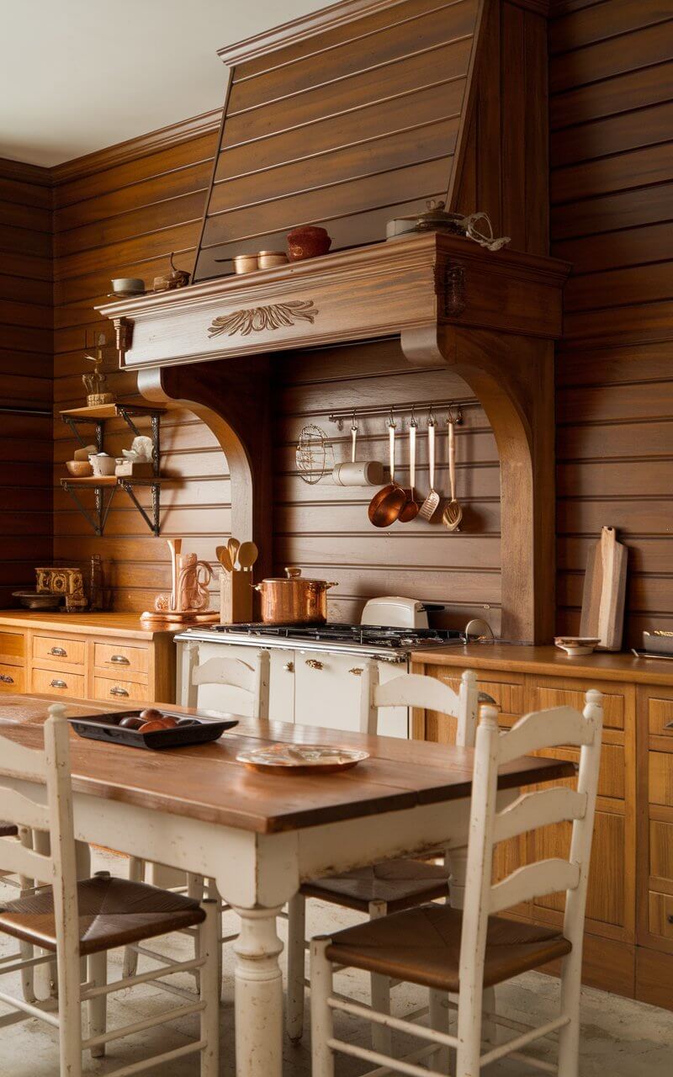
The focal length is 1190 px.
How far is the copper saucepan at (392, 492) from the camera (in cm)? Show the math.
Edges: (395, 424), (371, 524)
Physical size parallel to the image plane ≈ 37.5 cm
Size in the image = √((395 − 371)² + (524 − 424)²) = 103 px
Depth = focal length × physical size / size in the image = 1190 × 37.5 / 103 = 433.3 cm
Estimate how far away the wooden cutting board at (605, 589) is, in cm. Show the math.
Edges: (610, 527), (599, 650)
Physical size parallel to the image plane ≈ 37.7 cm
Size in the image = √((610 − 599)² + (650 − 527)²) = 123 px
Depth = focal length × physical size / size in the image = 1190 × 37.7 / 123 = 364.7 cm
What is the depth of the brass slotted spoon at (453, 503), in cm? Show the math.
Edges: (451, 416), (450, 531)
Physical size parallel to the image plane ≈ 39.8 cm
Size in the image = √((451 − 450)² + (531 − 416)²) = 115 px
Depth = focal length × physical size / size in the image = 1190 × 39.8 / 115 = 411.8 cm
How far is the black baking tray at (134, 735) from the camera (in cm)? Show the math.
Edges: (70, 717), (231, 729)
Physical size parallel to the image plane ≈ 35.0 cm
Size in the image = √((231 − 70)² + (729 − 717)²) = 161 px
Depth = focal length × physical size / size in the image = 1190 × 35.0 / 161 = 258.7 cm
